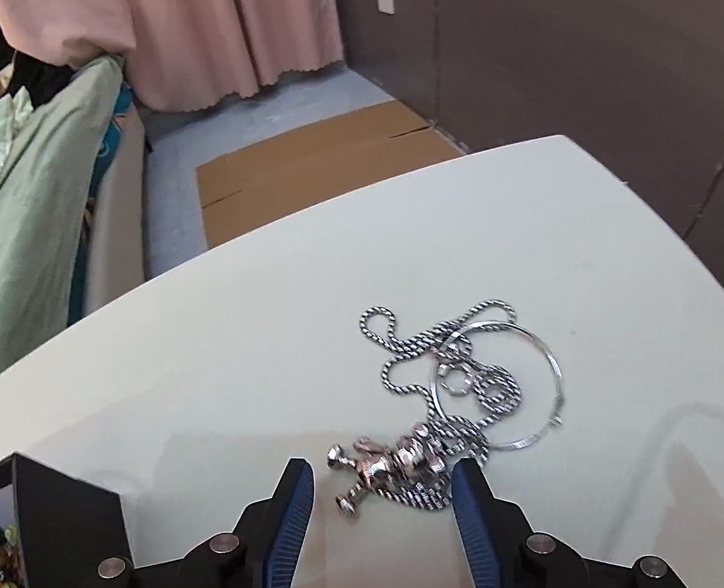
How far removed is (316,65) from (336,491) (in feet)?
5.111

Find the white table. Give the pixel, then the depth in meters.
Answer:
(186, 383), 0.152 meters

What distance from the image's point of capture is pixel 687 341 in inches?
5.16

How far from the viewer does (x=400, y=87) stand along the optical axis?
3.706 feet

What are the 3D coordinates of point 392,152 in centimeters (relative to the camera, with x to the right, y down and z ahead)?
(7.6, -37.9, 99.5)

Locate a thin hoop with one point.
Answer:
[530,370]

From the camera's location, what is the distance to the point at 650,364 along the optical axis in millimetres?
129

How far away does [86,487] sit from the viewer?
0.106m

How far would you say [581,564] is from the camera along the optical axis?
0.173ft

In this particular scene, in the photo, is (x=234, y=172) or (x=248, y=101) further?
(x=248, y=101)

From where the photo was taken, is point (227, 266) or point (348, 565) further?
point (227, 266)

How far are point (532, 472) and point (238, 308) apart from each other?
0.138 m

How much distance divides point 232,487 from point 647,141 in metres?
0.647

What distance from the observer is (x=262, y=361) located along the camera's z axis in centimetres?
15.3

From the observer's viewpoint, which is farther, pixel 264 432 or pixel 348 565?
pixel 264 432

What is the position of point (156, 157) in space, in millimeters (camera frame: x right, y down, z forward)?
(-732, -523, 1227)

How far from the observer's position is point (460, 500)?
96 mm

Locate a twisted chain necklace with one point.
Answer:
(409, 345)

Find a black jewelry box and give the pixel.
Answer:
(26, 536)

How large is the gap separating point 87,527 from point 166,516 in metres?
0.033

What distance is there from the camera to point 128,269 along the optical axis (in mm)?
614
